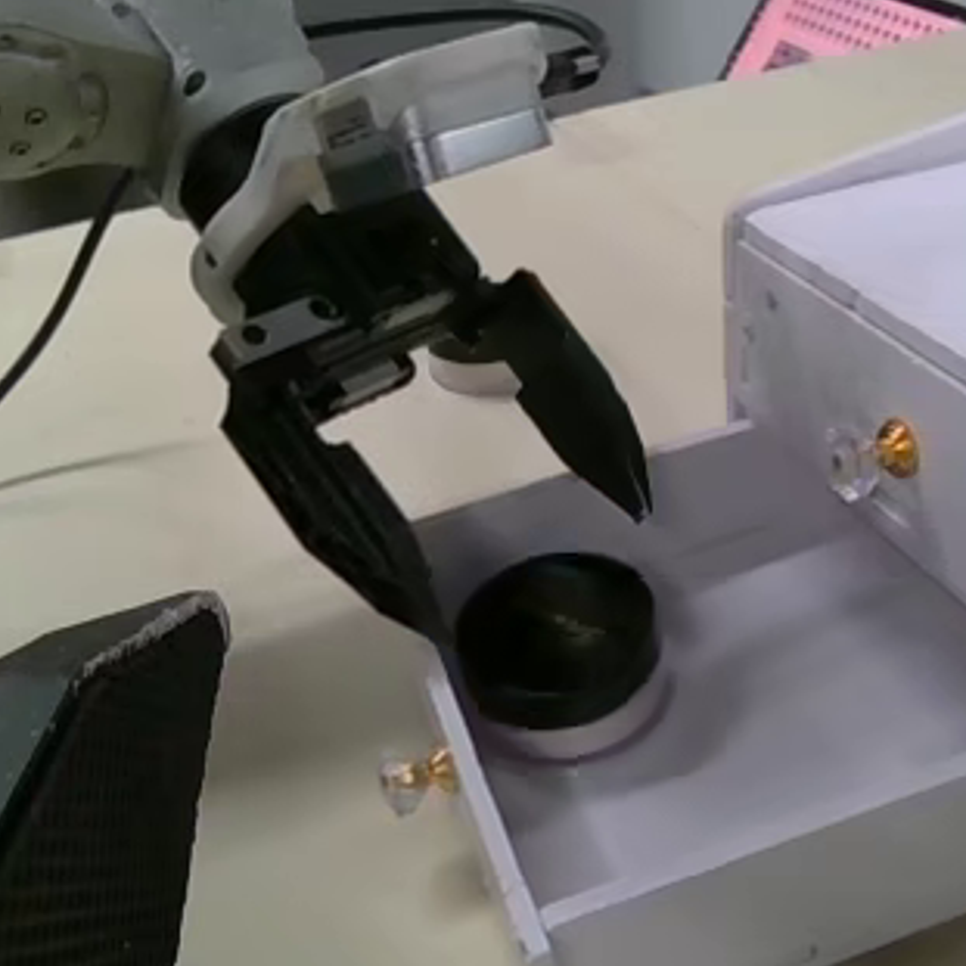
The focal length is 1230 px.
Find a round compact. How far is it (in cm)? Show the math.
Pixel: (560, 635)
Edges: (544, 558), (576, 757)
Apparent span = sqrt((576 - 544)**2 + (757 - 558)**2) = 202 px
Real span ~ 5.3 cm
Distance = focal length * real span / apparent span = 1230 * 5.3 / 202 = 32.3 cm
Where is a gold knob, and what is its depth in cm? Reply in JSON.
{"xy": [896, 448], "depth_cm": 27.8}
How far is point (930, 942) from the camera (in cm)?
27.7
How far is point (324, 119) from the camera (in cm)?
25.1
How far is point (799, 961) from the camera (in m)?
0.263
